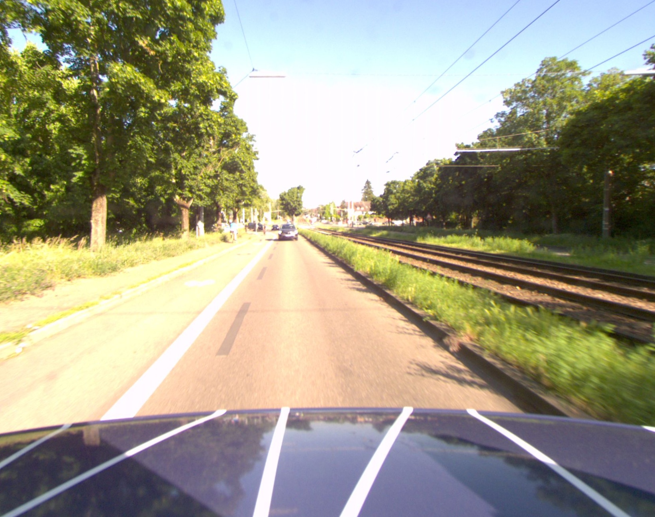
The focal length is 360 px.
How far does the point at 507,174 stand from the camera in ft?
111

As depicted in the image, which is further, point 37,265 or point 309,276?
point 309,276

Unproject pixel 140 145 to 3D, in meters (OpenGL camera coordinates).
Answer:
(-6.28, 3.74, -11.15)

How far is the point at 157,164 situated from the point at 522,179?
35.6 meters

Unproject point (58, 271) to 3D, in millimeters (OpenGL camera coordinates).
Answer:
(-6678, -326, -8269)

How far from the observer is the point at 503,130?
35000 millimetres

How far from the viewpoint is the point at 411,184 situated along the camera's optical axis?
72211mm

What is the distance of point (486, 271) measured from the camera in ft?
43.8

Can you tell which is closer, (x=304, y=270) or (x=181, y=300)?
(x=181, y=300)

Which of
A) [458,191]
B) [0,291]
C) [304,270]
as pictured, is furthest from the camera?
[458,191]

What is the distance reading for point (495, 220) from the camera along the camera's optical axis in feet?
152

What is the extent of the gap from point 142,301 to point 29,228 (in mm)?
15378

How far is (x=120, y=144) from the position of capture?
12517 mm

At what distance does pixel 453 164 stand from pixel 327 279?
41.0 metres

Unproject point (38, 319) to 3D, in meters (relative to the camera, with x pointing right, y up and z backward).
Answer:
(-5.01, -1.06, -5.81)

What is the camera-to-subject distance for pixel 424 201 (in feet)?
204

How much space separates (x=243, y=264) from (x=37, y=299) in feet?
26.7

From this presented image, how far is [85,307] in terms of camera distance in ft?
22.2

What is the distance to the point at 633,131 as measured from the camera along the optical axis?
20.2 m

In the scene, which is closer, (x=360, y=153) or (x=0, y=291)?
(x=0, y=291)

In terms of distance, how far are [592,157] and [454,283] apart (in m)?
18.1

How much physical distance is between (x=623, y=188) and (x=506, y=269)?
2386 centimetres

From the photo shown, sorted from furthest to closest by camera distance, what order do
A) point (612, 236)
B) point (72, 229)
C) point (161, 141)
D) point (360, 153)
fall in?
point (612, 236)
point (360, 153)
point (72, 229)
point (161, 141)
